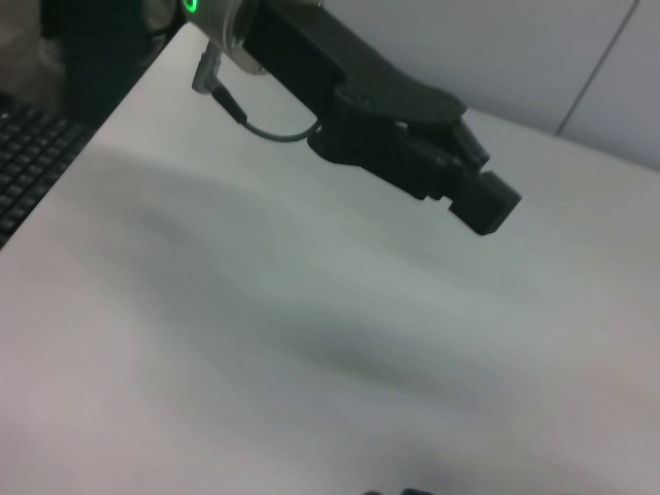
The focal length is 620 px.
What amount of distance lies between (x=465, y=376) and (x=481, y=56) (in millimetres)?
357

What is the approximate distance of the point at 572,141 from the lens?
2.153 feet

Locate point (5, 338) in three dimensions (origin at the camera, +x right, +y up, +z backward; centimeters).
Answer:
(-17.2, -4.6, -32.7)

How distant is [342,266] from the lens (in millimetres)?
428

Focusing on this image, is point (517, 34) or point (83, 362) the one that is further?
point (517, 34)

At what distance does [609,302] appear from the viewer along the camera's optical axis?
47.6cm

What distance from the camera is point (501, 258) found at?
1.576 ft

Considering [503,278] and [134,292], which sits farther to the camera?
[503,278]

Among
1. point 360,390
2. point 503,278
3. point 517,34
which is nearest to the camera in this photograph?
point 360,390

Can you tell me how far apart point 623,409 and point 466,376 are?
0.350 feet

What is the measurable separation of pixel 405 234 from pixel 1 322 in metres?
0.272

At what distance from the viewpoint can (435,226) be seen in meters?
0.488

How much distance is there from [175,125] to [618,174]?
0.427m

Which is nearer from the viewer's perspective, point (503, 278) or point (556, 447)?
point (556, 447)

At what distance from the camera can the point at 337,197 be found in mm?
481

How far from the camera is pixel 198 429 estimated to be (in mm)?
317

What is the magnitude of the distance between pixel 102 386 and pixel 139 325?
0.043 meters

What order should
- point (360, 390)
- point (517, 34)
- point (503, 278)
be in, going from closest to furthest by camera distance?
1. point (360, 390)
2. point (503, 278)
3. point (517, 34)

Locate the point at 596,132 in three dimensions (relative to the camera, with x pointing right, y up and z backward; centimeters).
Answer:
(26.7, 12.0, -64.7)

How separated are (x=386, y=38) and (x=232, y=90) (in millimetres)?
172

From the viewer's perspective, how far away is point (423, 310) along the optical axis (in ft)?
1.371

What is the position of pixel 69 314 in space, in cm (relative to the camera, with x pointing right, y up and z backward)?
(-14.7, -3.6, -34.7)

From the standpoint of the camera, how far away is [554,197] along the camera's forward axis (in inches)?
22.15
